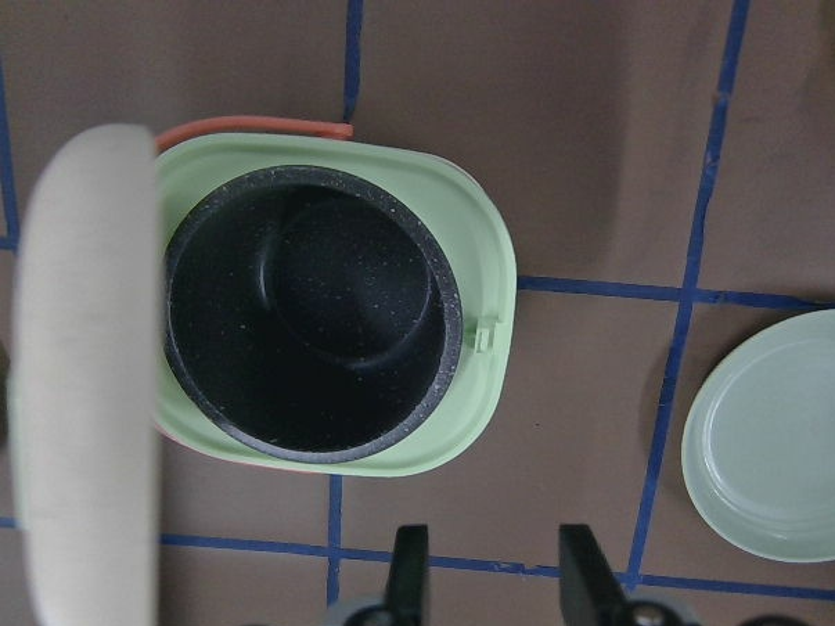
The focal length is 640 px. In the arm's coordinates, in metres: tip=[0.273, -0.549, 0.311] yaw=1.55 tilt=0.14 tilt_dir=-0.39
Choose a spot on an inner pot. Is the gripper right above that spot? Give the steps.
Inner pot: pixel (298, 319)
Going straight down, the gripper lands at: (488, 383)
Error right in the image ≈ -0.125 m
Error up in the image ≈ 0.006 m
Image right, in the arm's axes = (cos(yaw), sin(yaw)) = (cos(1.55), sin(1.55)) = (0.021, 1.000)
Image up, in the arm's axes = (-sin(yaw), cos(yaw)) = (-1.000, 0.021)
Move = error right × image right + error up × image up = -0.125 × (0.021, 1.000) + 0.006 × (-1.000, 0.021) = (-0.009, -0.125) m
New position = tip + move = (0.273, -0.549) + (-0.009, -0.125) = (0.264, -0.674) m
Length of the move = √((-0.009)² + (-0.125)²) = 0.125 m
Lined up (within 0.02 m)? 0.125 ≥ 0.02, so no
